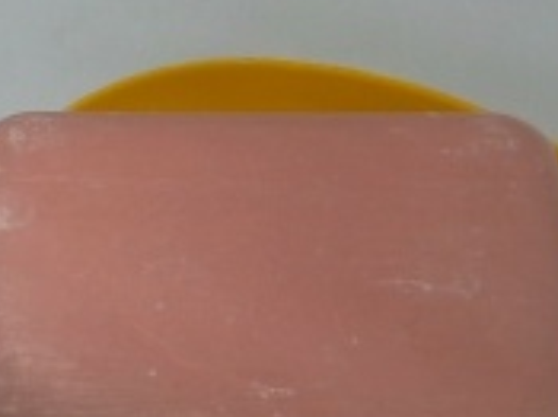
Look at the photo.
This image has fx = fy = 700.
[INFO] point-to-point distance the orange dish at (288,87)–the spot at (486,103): 7.3 cm
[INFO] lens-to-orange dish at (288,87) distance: 13.8 cm
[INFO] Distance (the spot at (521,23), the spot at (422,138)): 12.9 cm
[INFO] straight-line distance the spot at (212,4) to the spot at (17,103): 6.7 cm
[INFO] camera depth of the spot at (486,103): 18.9 cm
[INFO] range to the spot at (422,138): 8.3 cm
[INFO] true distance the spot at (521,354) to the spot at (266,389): 2.5 cm
